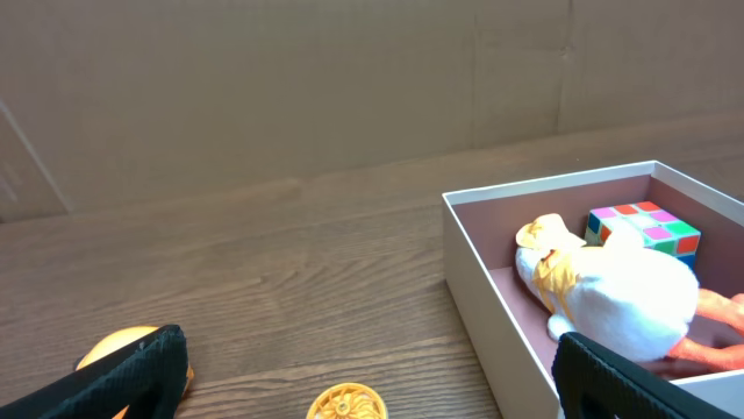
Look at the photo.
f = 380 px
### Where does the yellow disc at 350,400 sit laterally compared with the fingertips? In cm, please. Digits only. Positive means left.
1.4

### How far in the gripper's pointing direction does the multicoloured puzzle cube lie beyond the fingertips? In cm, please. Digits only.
17.8

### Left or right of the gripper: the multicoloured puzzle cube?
right

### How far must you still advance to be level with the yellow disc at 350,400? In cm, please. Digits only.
9.1

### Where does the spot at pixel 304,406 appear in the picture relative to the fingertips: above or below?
below

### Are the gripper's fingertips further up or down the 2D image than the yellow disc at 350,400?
up

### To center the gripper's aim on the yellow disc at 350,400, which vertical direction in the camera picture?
down

